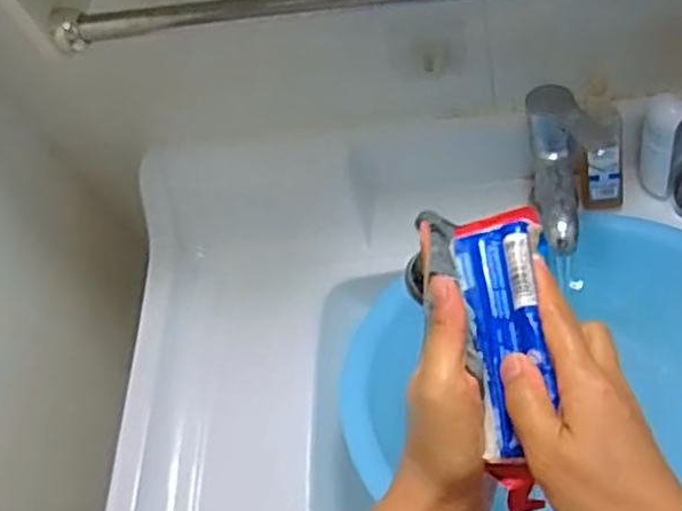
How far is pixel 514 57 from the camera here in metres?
0.668

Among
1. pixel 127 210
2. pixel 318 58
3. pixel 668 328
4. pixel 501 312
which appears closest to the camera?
pixel 501 312

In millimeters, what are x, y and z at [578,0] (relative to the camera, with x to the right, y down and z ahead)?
(206, -223, 619)

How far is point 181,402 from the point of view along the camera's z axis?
0.723 meters

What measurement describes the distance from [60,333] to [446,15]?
47.2cm

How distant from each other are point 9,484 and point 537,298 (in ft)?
1.777

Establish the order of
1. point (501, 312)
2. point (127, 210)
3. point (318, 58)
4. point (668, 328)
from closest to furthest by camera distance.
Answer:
point (501, 312) → point (668, 328) → point (318, 58) → point (127, 210)

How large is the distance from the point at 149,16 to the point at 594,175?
0.410m

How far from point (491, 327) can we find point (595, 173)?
372mm

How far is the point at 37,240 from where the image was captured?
2.485 ft

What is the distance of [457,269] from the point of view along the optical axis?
15.62 inches

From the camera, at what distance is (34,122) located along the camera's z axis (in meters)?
0.737

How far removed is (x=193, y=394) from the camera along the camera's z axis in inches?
28.58

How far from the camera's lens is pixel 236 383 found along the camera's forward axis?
732 mm

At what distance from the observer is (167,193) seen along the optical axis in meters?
0.788

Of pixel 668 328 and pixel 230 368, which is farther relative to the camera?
pixel 230 368

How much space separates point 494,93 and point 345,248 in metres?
0.213

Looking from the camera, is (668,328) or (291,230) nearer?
(668,328)

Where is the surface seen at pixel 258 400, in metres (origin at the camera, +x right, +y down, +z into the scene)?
(-0.070, 0.131, 0.726)

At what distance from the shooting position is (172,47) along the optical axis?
2.493ft

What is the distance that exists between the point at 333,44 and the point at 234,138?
14.1 cm

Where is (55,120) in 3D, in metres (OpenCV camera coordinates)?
(-0.254, -0.127, 0.750)
